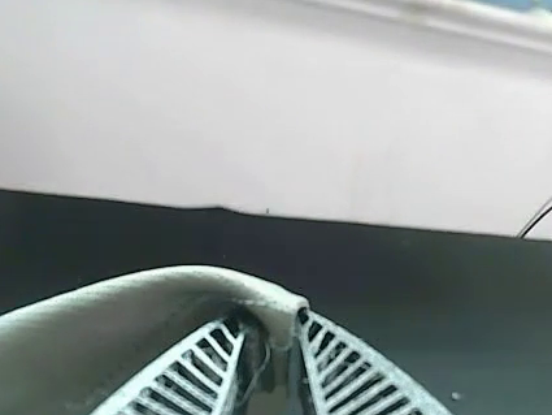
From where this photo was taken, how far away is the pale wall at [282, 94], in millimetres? about 508 mm
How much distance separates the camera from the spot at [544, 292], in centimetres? about 61.0 cm
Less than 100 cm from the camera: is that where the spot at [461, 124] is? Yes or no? yes
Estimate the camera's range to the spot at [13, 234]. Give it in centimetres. about 51.5 cm
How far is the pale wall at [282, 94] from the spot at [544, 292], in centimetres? about 35.5 cm
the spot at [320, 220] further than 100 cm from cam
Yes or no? no
